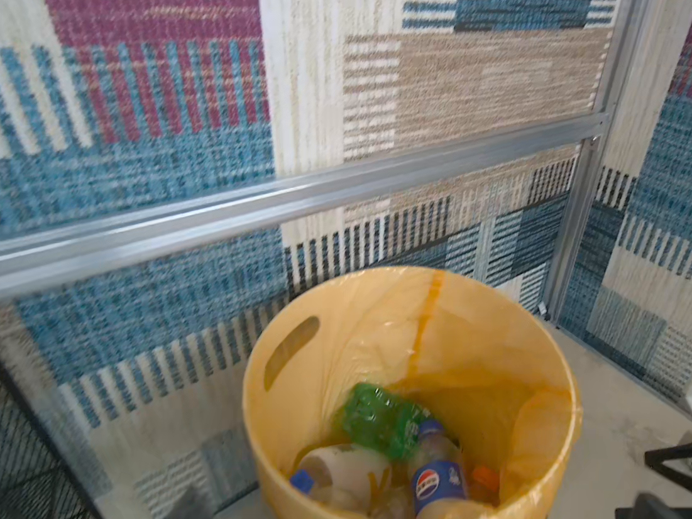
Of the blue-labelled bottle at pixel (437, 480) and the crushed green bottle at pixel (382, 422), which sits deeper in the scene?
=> The crushed green bottle
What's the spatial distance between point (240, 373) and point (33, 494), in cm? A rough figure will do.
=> About 19 cm
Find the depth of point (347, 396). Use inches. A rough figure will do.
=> About 20 in
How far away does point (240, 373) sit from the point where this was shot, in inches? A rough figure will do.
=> About 20 in
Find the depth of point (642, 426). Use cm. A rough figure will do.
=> About 60 cm
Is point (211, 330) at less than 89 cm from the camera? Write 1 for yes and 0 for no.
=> 1
